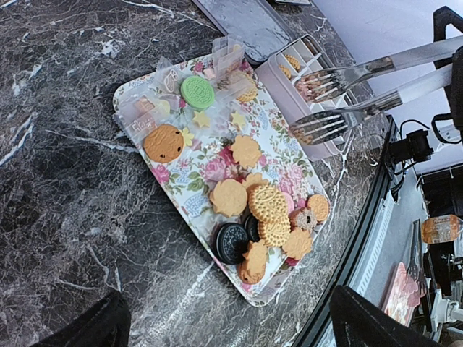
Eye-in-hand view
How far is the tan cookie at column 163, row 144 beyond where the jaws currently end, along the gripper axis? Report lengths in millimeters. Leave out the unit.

175

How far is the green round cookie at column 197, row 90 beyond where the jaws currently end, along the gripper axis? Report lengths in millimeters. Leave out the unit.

239

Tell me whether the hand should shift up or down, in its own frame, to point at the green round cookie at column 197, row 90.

up

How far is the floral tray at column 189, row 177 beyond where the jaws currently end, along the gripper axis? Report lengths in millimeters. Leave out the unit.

178

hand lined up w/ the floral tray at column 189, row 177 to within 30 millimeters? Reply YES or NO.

NO

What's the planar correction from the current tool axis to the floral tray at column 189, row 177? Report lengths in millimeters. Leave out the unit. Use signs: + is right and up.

-42, -23

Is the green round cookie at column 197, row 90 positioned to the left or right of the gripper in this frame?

left

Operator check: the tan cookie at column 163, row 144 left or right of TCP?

left

